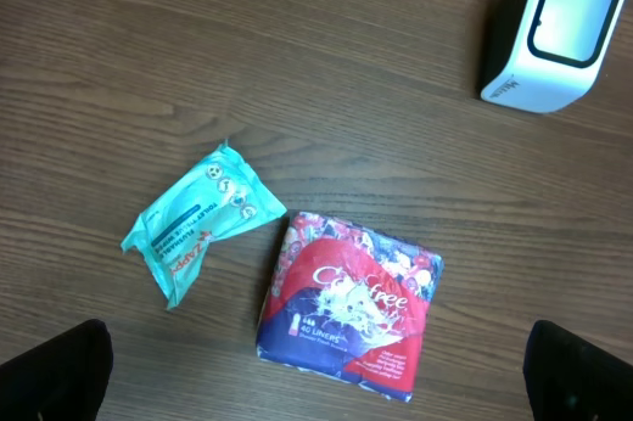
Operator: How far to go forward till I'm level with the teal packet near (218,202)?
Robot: 22.6 cm
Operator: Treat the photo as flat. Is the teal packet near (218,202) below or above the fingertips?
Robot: above
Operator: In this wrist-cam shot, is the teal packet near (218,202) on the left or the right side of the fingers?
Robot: left
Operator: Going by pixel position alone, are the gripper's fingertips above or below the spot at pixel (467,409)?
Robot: above
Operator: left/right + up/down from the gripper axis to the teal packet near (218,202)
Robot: left: 7.6 cm and down: 7.2 cm
